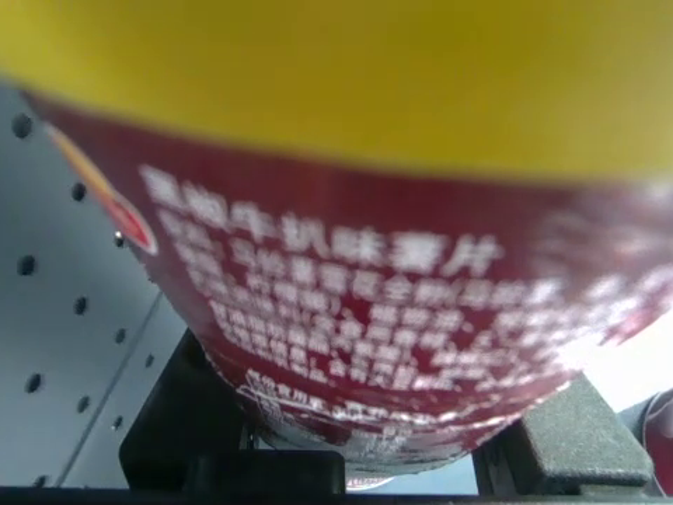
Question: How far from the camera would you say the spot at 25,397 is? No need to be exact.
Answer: 12 cm

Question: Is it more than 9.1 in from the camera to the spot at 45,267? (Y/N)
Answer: N

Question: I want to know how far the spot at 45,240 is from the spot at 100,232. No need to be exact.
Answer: 2 cm

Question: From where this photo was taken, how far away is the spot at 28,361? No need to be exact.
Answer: 12 cm

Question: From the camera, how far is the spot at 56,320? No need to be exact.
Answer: 12 cm

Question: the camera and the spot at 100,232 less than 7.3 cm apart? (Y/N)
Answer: N

